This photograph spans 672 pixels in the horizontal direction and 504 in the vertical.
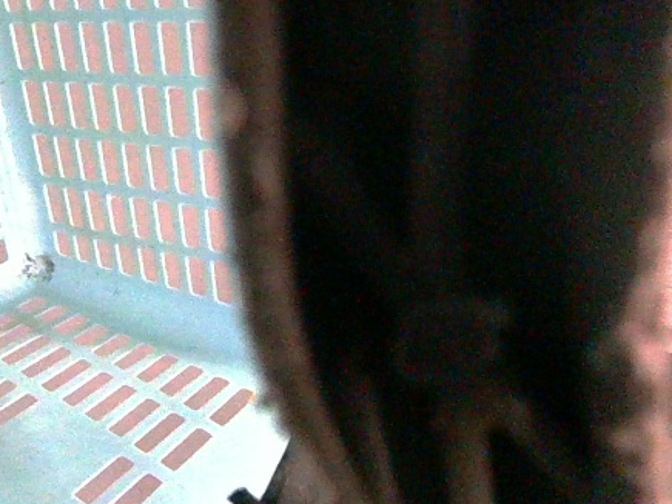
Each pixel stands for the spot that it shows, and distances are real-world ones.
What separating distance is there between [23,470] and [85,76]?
169 millimetres

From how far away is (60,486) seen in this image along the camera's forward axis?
222 mm

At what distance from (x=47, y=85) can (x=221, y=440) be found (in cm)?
18.4

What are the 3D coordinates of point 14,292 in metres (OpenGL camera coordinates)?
(-0.172, -0.021, -0.320)

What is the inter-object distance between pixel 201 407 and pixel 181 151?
110mm

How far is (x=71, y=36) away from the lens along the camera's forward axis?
0.27 metres

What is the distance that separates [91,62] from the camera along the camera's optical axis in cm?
26.8

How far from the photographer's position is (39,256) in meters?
0.33

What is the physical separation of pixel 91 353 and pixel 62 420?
1.61 inches

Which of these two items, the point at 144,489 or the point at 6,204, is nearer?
the point at 144,489

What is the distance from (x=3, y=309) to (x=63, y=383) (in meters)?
0.08

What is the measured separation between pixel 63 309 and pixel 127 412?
3.59 inches

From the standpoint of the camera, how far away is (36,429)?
245 mm

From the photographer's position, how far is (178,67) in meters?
0.25

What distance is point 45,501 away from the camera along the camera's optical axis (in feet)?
0.71

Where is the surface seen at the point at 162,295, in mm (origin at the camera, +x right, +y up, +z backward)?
(-86, -21, -303)

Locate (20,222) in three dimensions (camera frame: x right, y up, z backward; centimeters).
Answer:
(-16.6, 1.5, -31.5)

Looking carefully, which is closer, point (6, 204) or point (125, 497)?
point (125, 497)

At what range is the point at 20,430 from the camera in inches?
9.62

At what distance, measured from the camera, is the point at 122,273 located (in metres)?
0.31
